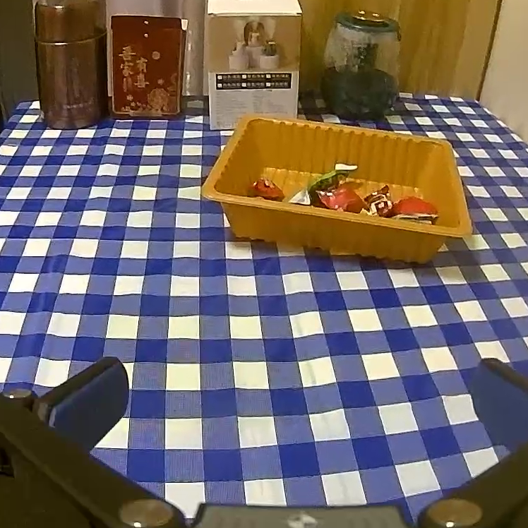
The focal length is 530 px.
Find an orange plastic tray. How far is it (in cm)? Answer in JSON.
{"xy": [289, 152], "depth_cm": 68.8}
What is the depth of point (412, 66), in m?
0.93
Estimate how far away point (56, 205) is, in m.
0.58
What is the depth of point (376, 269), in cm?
54.7
